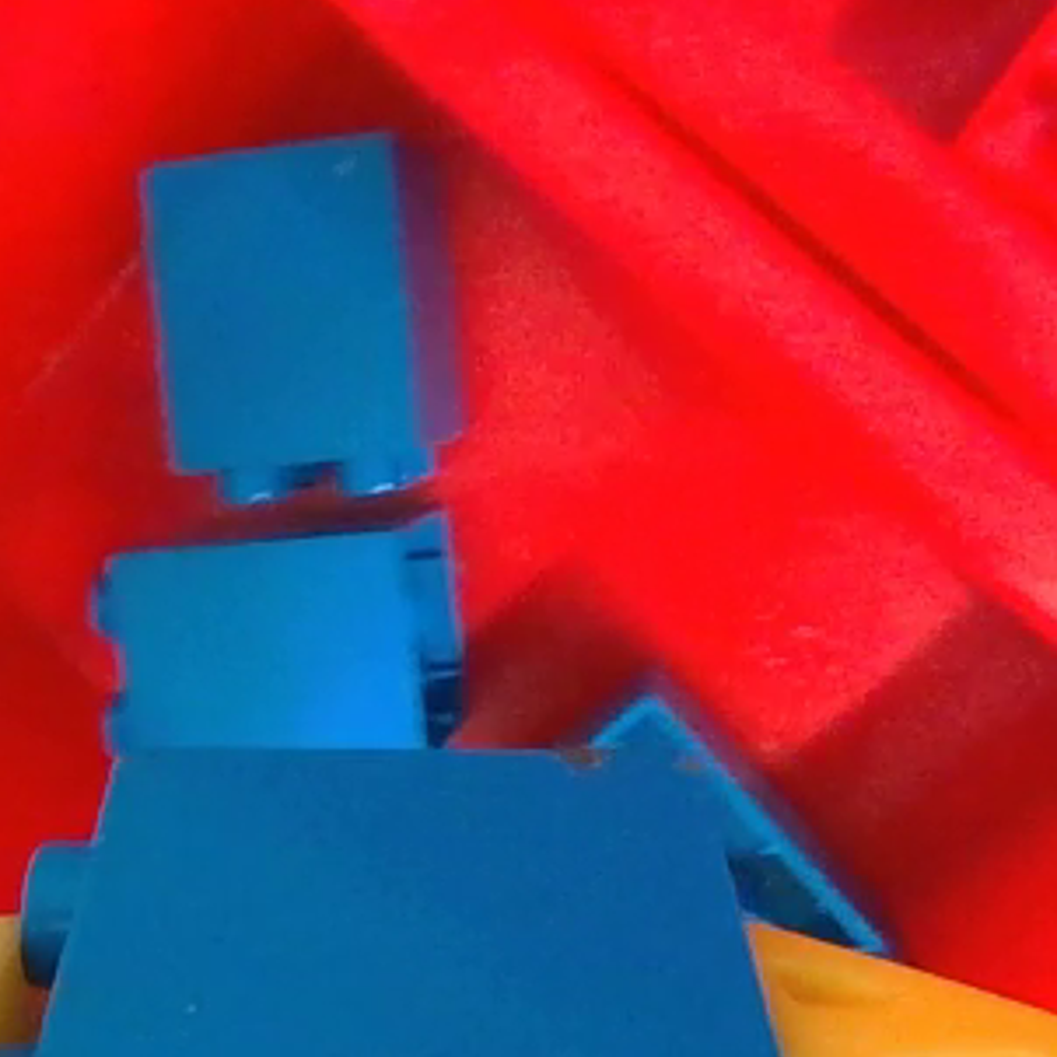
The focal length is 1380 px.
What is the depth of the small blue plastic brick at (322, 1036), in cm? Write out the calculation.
Actual span ≈ 3.5 cm
Edge pixels: (43, 1036), (771, 1036)
Apparent span = 771 − 43 = 728 px
Distance from the camera = focal length × actual span / apparent span = 1380 × 3.5 / 728 = 6.6 cm
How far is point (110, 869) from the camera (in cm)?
7.5
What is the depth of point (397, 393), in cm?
16.3
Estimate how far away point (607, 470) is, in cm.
18.9
